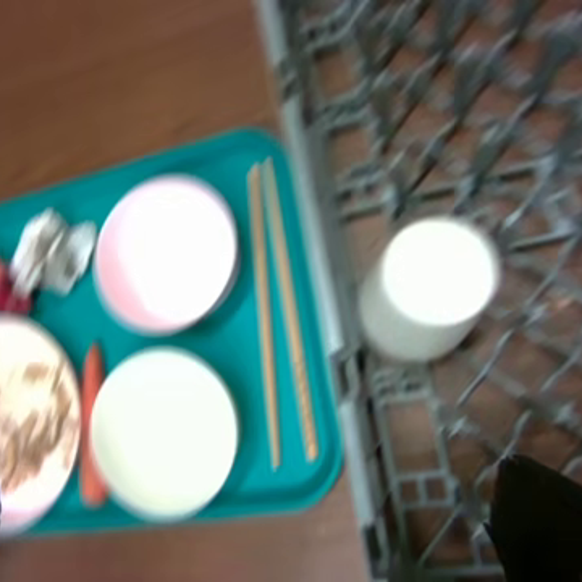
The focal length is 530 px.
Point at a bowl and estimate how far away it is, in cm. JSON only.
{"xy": [162, 421], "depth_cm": 39.2}
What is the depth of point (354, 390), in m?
0.30
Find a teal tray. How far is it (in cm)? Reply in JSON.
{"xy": [259, 492], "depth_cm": 40.2}
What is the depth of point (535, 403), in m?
0.34
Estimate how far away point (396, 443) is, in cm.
37.2
